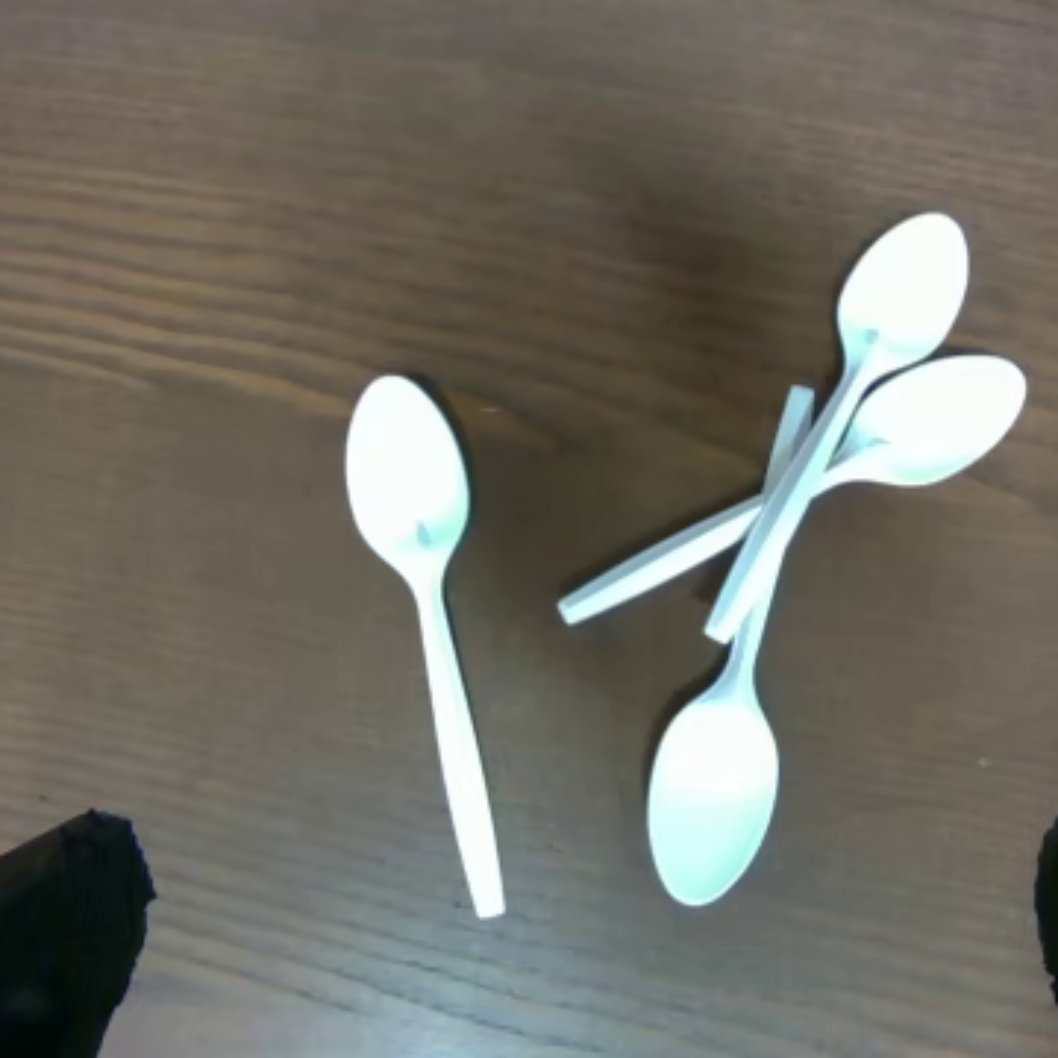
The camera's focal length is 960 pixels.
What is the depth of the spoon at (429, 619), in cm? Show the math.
Physical size ≈ 16.9 cm
Endpoints: (389, 376), (479, 915)
Size in pixels = √((479 − 389)² + (915 − 376)²) = 546 px
Depth = focal length × physical size / size in pixels = 960 × 16.9 / 546 = 29.7 cm
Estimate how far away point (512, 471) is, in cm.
31.4
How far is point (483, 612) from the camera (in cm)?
30.4
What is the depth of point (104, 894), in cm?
8.9
